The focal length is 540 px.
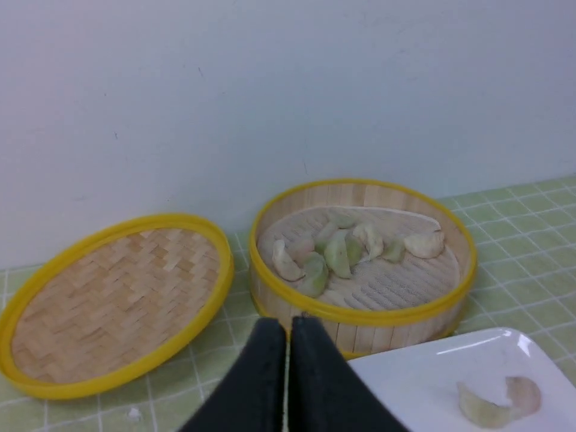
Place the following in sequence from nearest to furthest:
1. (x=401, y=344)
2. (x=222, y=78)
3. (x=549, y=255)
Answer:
(x=401, y=344) → (x=222, y=78) → (x=549, y=255)

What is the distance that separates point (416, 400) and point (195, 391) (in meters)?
0.22

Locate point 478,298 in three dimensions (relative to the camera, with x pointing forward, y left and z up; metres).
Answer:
(0.654, -0.228, -0.099)

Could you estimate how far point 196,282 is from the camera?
1.906 feet

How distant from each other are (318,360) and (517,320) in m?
0.60

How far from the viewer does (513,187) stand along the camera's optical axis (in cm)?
85.8

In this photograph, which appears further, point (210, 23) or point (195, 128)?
point (195, 128)

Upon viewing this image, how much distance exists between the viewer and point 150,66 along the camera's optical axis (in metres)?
0.58

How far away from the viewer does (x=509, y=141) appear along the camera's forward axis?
0.81 metres

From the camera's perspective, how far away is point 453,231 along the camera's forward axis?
66.1cm

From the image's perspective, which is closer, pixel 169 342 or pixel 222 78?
pixel 169 342

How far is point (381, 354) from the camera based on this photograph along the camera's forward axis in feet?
1.81

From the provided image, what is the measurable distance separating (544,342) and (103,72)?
55.9 cm

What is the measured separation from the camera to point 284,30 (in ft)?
1.98

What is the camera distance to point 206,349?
57.7 cm

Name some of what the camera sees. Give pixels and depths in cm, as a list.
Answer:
- steamer basket (371, 315): 52.9 cm
- plate (431, 362): 56.1 cm

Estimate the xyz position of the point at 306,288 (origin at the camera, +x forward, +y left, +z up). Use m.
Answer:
(0.588, -0.020, -0.079)

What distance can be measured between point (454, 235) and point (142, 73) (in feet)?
1.33
